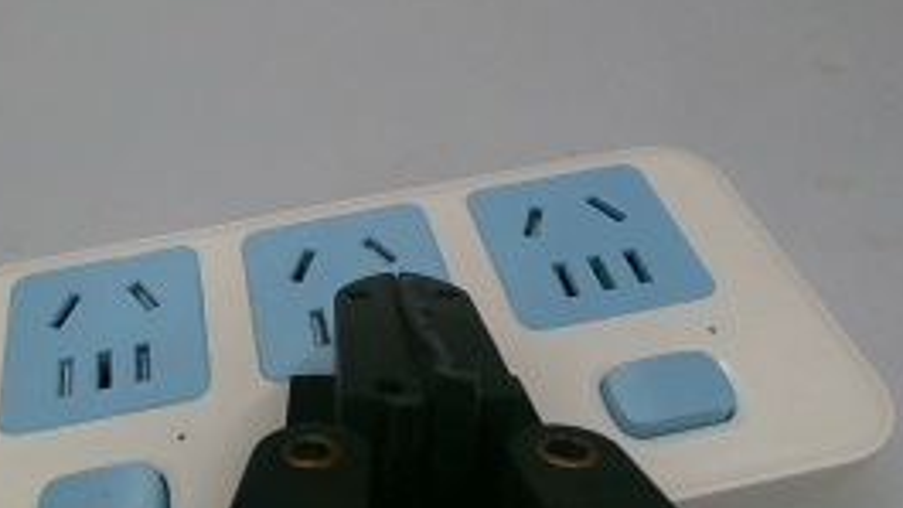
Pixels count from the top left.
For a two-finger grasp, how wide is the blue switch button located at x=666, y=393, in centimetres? Close to 1.2 cm.
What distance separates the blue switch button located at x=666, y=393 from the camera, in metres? Maybe 0.109 m.
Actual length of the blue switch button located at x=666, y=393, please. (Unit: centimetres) Somewhere around 1.9 cm.
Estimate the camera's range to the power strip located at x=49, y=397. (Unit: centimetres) Around 11.9 cm.
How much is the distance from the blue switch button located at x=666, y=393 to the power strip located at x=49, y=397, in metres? It's about 0.096 m.
